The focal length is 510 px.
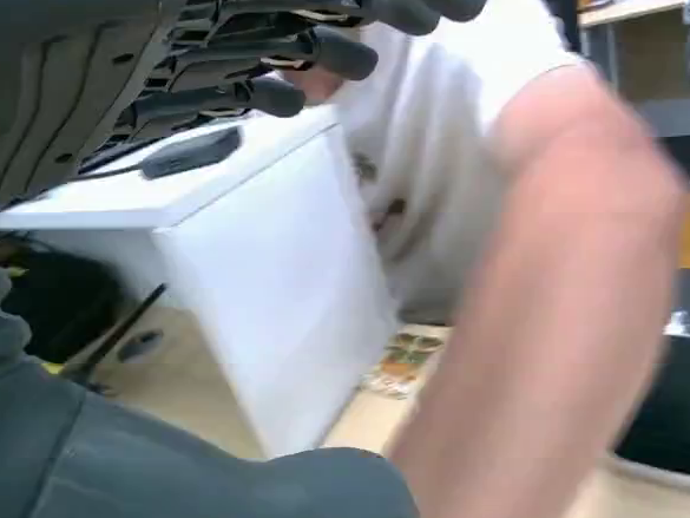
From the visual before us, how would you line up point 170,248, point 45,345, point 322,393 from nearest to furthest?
point 170,248, point 322,393, point 45,345

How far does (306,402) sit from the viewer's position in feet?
1.456

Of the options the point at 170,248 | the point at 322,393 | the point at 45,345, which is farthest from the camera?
the point at 45,345

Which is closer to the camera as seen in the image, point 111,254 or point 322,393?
point 322,393

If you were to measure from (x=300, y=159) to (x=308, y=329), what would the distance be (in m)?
0.144

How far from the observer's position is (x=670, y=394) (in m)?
0.377

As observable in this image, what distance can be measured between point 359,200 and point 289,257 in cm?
11.3

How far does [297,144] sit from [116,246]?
41.6cm

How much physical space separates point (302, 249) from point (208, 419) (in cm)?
22.4

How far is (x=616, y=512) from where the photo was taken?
32.6 centimetres

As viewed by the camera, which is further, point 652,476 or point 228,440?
point 228,440

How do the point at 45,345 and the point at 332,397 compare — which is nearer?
the point at 332,397

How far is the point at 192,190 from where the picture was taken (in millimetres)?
342

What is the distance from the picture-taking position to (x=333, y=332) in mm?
471

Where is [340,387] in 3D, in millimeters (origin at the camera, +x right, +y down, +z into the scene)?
(-4, 120, 483)

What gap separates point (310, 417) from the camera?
45.0 centimetres

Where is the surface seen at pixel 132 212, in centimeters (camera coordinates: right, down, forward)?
(-13.7, -3.0, 33.5)

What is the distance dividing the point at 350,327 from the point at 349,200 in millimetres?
121

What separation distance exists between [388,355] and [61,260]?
1.821 ft

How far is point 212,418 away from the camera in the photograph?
1.736 feet

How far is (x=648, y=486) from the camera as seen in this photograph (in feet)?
1.093

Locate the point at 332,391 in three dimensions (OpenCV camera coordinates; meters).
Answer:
(-0.011, 0.121, 0.474)

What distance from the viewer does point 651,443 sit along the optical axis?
0.349 m
